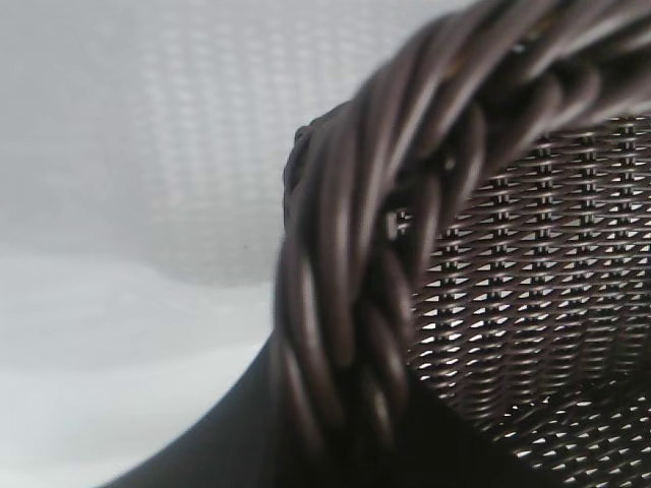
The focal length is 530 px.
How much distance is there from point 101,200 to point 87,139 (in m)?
0.03

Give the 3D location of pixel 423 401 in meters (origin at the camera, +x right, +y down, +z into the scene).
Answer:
(0.014, 0.027, 0.082)

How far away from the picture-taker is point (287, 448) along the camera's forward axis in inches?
2.66

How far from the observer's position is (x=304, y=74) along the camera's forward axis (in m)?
0.26

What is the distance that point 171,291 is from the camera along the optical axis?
25.1 centimetres

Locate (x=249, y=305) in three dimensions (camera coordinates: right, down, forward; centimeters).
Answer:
(-4.1, 3.8, 26.5)

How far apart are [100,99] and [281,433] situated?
7.90 inches

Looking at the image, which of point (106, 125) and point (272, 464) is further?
point (106, 125)

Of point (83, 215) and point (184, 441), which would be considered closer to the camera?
point (184, 441)

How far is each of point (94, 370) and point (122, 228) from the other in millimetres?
68

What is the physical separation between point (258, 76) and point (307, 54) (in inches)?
1.05

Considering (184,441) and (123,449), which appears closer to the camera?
(184,441)

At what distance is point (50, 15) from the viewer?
0.710 feet

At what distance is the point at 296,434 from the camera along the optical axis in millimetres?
72

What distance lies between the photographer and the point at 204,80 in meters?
0.24

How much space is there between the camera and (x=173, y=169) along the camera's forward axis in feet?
0.80

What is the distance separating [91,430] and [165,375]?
0.04 metres

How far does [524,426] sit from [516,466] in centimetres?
15.9

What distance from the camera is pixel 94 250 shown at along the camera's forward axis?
23.7cm

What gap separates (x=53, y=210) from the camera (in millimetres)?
229

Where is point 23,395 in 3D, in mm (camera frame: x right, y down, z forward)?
(-137, 74, 236)
